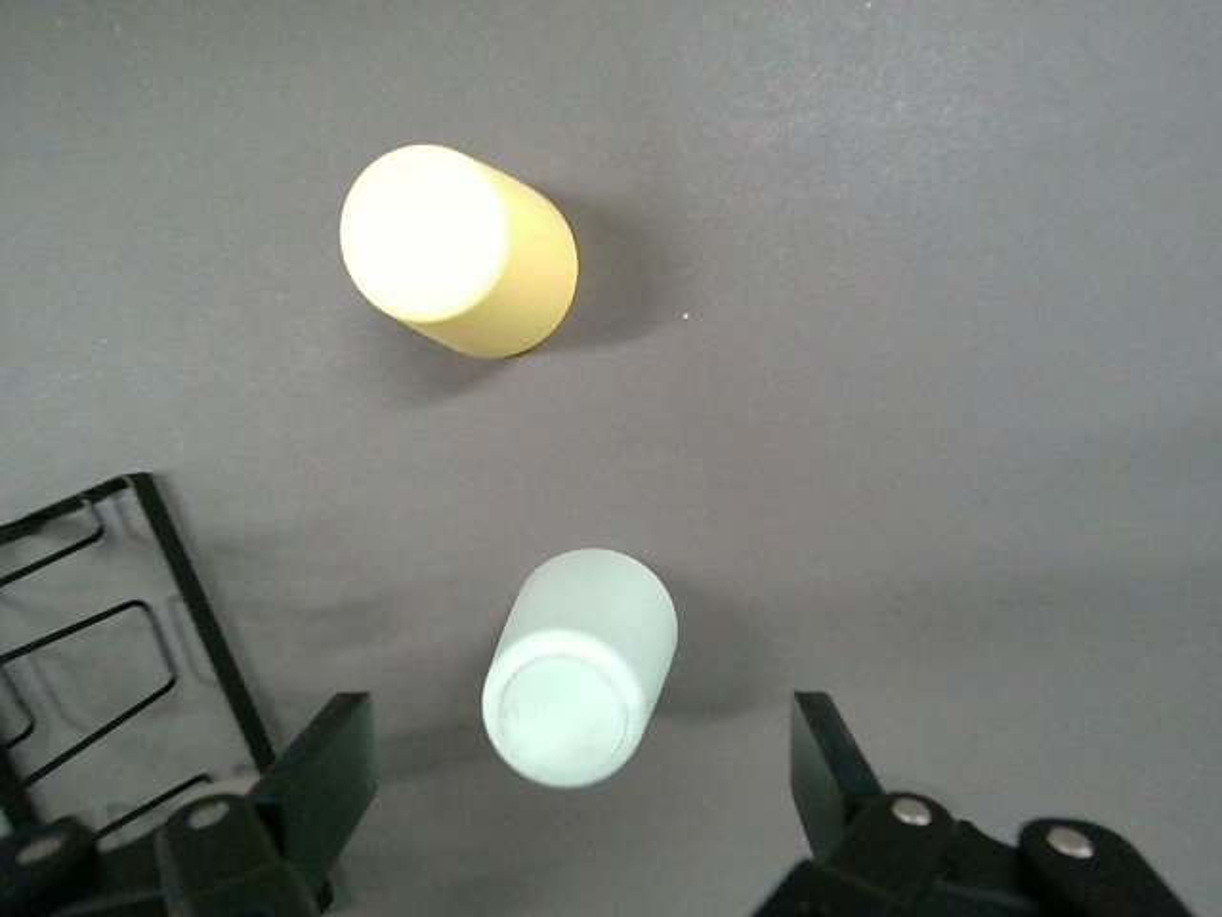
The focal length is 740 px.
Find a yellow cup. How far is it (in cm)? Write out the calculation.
Position in the image: (451, 247)
Endpoints: (418, 332), (497, 173)
Size in pixels = √((497 − 418)² + (332 − 173)²) = 178 px
Real size ≈ 5.8 cm
Depth = focal length × real size ÷ size in pixels = 740 × 5.8 ÷ 178 = 24.1 cm
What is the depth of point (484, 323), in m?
0.26
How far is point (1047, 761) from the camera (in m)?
0.33
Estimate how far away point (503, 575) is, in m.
0.33
